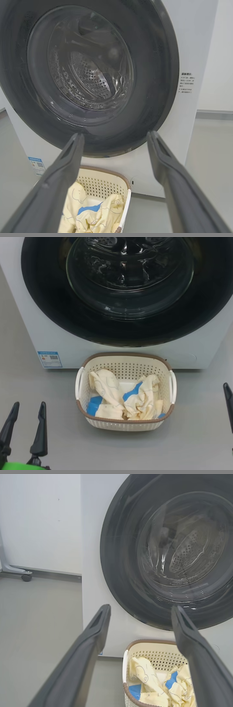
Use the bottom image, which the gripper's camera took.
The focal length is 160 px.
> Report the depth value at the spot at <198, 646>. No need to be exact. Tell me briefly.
The spot at <198, 646> is at a depth of 7 cm.
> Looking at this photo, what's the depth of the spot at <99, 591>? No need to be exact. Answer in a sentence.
Relative to the camera, the spot at <99, 591> sits at a depth of 49 cm.
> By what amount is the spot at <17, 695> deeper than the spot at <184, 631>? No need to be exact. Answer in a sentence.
Along the viewing axis, the spot at <17, 695> lies beyond the spot at <184, 631> by 45 cm.
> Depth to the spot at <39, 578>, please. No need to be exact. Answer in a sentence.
In camera coordinates, the spot at <39, 578> has a depth of 123 cm.
